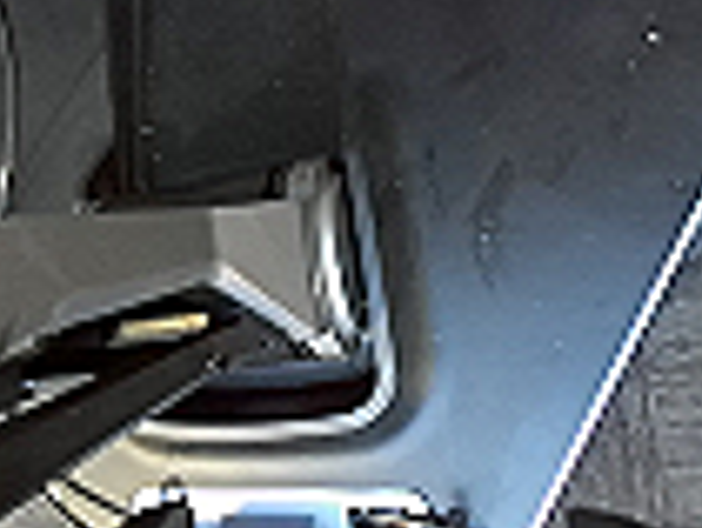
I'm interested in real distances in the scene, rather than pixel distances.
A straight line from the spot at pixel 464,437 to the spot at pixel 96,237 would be 296 mm long.
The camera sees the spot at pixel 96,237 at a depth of 167 mm.
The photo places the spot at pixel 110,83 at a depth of 455 mm.
